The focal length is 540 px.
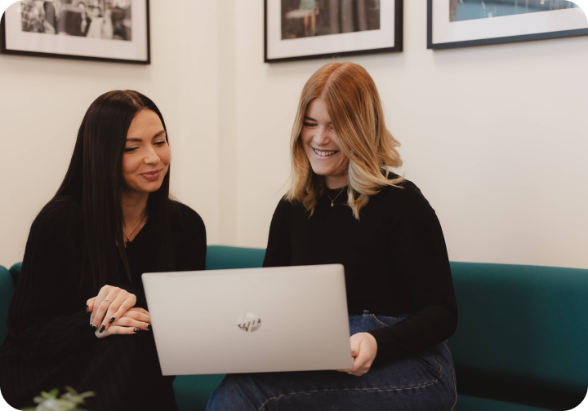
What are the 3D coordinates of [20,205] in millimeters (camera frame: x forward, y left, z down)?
(2066, 1045, 2)

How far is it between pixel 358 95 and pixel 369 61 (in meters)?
0.71

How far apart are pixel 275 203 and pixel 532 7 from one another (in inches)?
47.9

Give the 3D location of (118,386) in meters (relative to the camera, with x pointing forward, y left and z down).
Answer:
(1.25, 0.40, 0.42)

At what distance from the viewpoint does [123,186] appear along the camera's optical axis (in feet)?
5.16

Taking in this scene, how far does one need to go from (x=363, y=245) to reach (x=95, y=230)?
723 millimetres

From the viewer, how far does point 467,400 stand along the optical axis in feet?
5.18

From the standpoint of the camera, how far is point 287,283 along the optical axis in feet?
3.30

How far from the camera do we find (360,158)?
4.60 feet

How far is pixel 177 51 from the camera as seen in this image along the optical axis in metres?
2.39

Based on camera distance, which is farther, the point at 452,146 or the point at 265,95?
the point at 265,95

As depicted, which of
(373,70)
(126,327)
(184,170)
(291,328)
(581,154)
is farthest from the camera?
(184,170)

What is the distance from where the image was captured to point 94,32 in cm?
216

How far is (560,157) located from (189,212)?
3.92 ft

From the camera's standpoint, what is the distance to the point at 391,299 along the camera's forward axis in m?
1.37

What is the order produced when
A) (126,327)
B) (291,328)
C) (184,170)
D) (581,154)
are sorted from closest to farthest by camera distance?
(291,328) < (126,327) < (581,154) < (184,170)

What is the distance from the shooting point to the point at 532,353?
1568 mm

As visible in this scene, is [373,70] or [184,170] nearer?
[373,70]

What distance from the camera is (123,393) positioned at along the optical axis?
4.09 ft

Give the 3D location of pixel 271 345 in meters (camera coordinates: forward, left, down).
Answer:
(1.05, 0.04, 0.27)

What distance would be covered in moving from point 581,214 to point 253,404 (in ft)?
3.93

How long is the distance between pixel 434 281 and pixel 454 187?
0.72 meters

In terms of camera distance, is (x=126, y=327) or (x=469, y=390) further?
(x=469, y=390)
